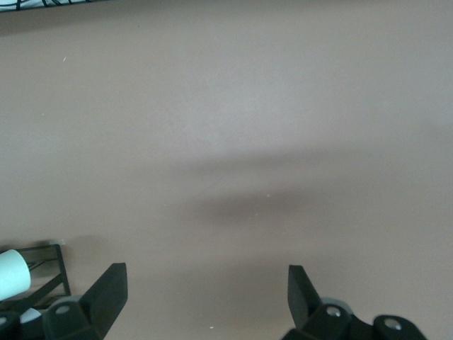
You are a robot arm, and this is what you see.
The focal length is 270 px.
If the gripper moves 50 centimetres in the direction it points, is it still short of the green cup, or not? No
Is the green cup to the gripper's left or to its right? Left
In the tool frame, what's the up-or-down component of the offset to the green cup from the tool axis in cm? Down 13.7 centimetres
